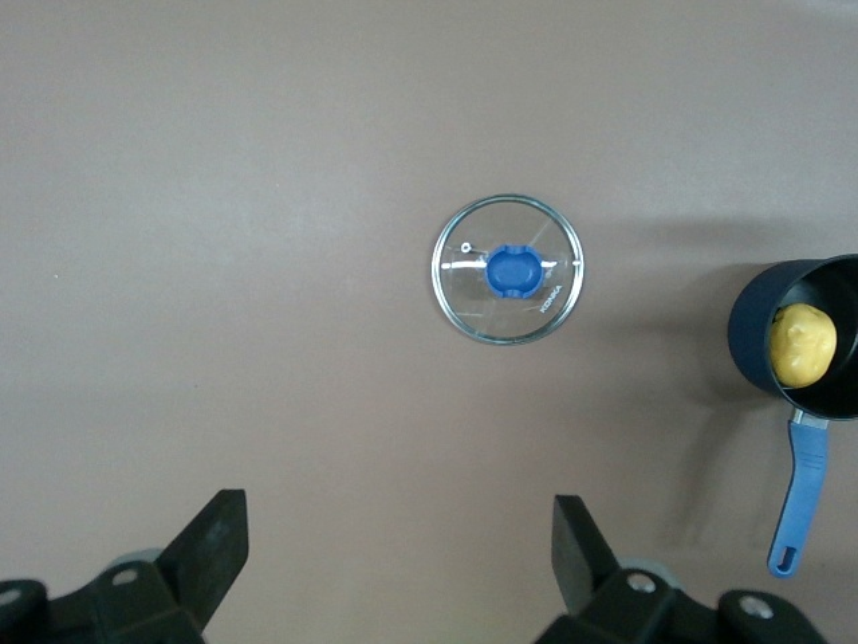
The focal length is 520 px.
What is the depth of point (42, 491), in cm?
63.8
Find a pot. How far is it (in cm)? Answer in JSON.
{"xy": [751, 336], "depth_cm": 54.7}
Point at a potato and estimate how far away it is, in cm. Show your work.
Position in the image: (802, 344)
Edge pixels: (802, 303), (802, 387)
Size in pixels = 387 - 303 = 84 px
Actual size ~ 9.1 cm
Depth = focal length * actual size / size in pixels = 520 * 9.1 / 84 = 56.3 cm
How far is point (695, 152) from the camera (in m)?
0.577
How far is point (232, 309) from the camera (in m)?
0.608
